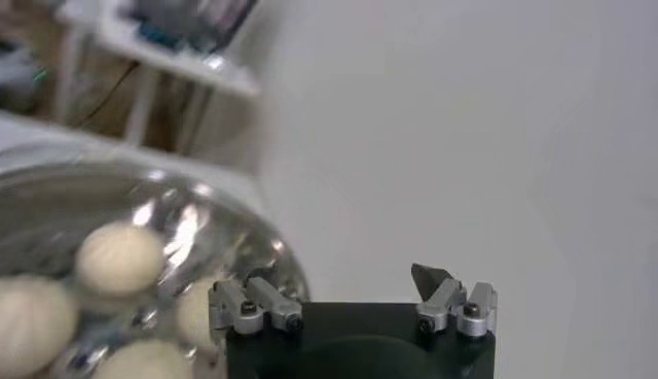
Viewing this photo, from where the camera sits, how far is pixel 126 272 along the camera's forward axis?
0.314 m

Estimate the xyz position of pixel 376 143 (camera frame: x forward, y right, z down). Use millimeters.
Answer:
(556, 73, -78)

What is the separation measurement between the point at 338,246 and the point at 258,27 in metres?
0.859

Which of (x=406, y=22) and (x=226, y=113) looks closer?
(x=406, y=22)

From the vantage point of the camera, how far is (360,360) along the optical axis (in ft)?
0.398

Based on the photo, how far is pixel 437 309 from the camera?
0.149m

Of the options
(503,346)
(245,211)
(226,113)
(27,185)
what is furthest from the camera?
(226,113)

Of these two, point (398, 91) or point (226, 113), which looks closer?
point (398, 91)

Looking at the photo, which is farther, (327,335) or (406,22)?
(406,22)

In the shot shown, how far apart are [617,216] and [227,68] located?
2.799 ft

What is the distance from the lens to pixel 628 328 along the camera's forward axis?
10.34 inches

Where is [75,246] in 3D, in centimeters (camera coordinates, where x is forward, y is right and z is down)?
(34.0, -26.3, 5.7)

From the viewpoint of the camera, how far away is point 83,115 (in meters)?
1.520

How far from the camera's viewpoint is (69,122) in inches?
56.51

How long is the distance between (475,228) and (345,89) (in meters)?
0.399

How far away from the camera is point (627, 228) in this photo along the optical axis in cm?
27.6

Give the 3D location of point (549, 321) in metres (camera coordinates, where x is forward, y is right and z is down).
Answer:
(0.306, 0.198, 0.120)

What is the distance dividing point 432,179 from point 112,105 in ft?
5.844

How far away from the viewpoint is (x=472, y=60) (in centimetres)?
43.9

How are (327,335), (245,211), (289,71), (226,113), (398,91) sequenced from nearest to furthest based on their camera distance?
(327,335)
(245,211)
(398,91)
(289,71)
(226,113)

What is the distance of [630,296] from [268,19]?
3.744ft

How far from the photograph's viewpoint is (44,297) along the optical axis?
24.0 cm

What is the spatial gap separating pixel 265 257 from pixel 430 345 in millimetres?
284
